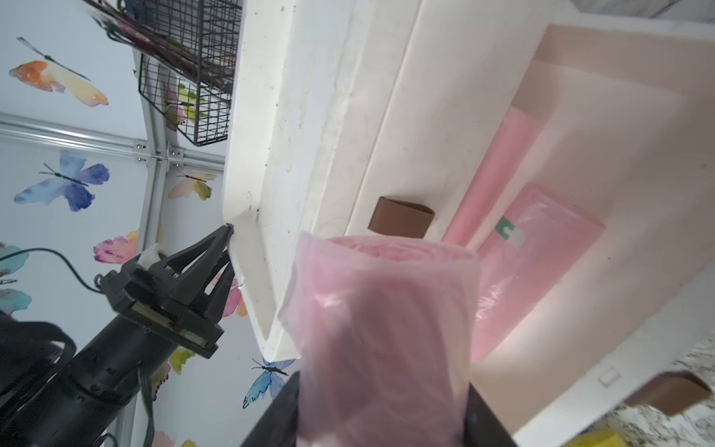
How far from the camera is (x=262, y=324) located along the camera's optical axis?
0.216 m

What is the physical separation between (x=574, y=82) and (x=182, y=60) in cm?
39.1

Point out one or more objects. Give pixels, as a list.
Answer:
- pink roll [382, 318]

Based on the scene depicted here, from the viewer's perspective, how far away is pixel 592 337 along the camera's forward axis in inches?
6.53

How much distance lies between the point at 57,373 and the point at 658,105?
42.8 centimetres

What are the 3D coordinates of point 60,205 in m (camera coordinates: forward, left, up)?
(0.547, 0.562, 0.031)

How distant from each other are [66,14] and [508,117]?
59.0cm

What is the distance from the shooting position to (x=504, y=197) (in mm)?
216

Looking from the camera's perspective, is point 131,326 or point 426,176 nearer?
point 426,176

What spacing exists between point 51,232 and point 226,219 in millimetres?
469

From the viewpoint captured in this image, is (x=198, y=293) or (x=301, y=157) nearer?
(x=301, y=157)

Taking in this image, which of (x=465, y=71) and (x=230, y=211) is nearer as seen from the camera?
(x=465, y=71)

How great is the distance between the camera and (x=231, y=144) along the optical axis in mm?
282

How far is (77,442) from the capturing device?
21.2cm

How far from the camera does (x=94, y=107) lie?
53.3 centimetres

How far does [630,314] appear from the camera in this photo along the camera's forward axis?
152mm

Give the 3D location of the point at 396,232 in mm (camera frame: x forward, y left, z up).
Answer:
(160, -23, -5)

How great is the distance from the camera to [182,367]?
1.799 feet
